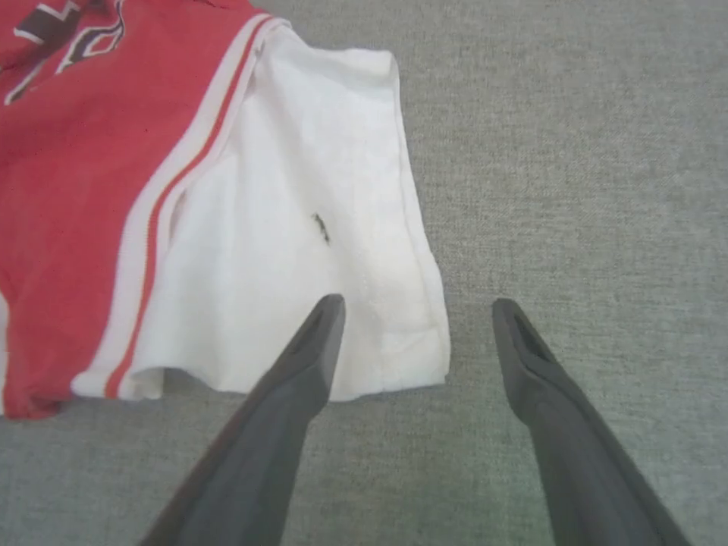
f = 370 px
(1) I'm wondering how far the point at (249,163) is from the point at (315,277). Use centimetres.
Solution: about 4.6 centimetres
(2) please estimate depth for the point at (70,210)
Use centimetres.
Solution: about 12.9 centimetres
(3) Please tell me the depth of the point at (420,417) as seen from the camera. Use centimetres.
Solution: about 10.6 centimetres
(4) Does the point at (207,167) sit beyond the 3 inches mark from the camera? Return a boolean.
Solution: true
